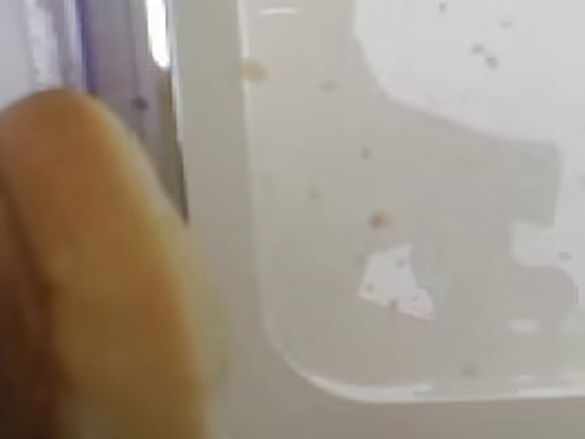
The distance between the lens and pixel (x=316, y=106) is 16 centimeters.
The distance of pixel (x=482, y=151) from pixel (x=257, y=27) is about 4 centimeters.
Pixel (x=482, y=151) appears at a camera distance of 17 centimeters.
